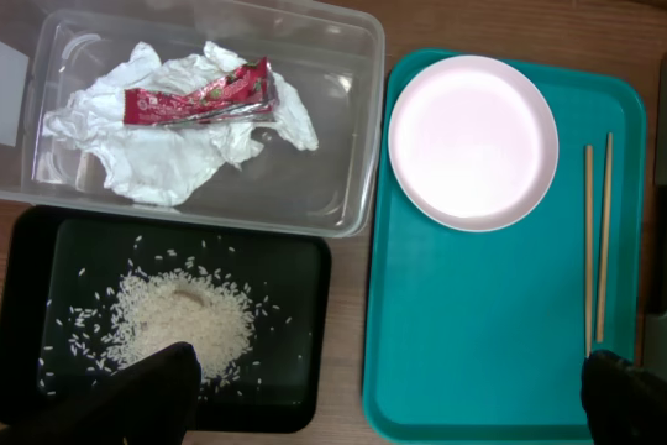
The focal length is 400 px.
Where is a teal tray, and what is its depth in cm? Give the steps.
Location: (474, 357)
Opposite edges: (373, 246), (638, 261)
Apparent size = sqrt((638 - 373)^2 + (261 - 246)^2) = 265 px
Actual size ≈ 30.5 cm
Distance = focal length * actual size / apparent size = 400 * 30.5 / 265 = 46.0 cm
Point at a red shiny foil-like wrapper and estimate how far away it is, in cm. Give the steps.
Location: (239, 97)
Opposite edges: (123, 122), (274, 87)
Apparent size = sqrt((274 - 123)^2 + (122 - 87)^2) = 155 px
Actual size ≈ 13.3 cm
Distance = focal length * actual size / apparent size = 400 * 13.3 / 155 = 34.3 cm
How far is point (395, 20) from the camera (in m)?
0.44
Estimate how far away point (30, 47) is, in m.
0.36
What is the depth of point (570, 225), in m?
0.46
